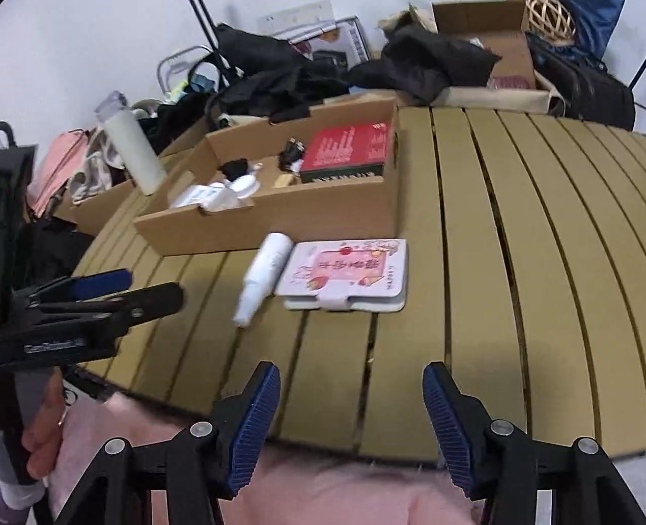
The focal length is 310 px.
Prompt: How far does the point at (331,29) lie from the point of view of this shot in m? Leave out the unit.
Response: 0.748

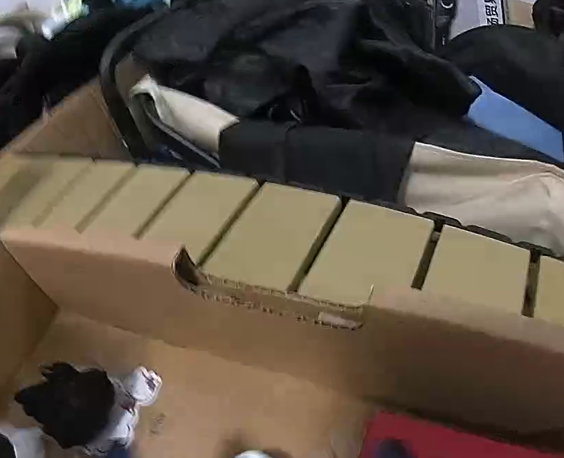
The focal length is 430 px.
Prompt: How far does the point at (301,115) lie from the point of view of this shot in m? Leave out the unit.
Response: 0.334

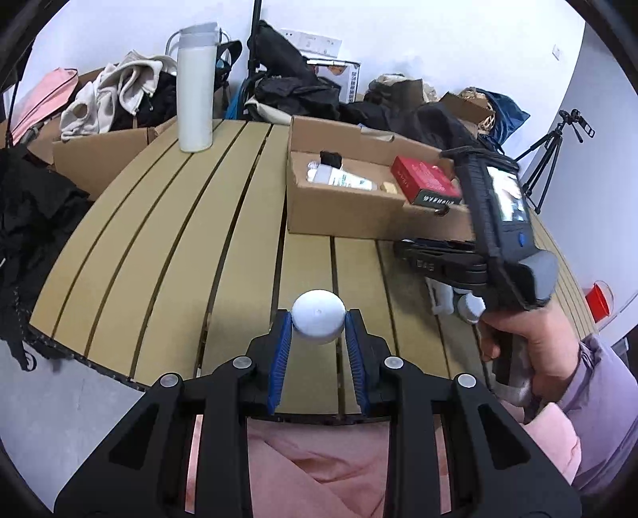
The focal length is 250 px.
Prompt: How far does the point at (423,317) lie from the point of view of this shot in m? Leave out the unit.
Response: 0.242

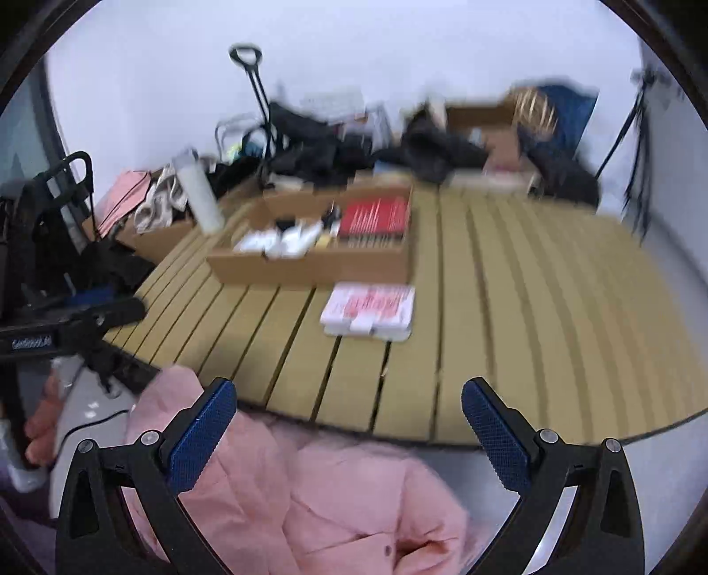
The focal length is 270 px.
Prompt: How far does the point at (536,121) lie from the point of view of this shot in m? Leave out the unit.
Response: 0.618

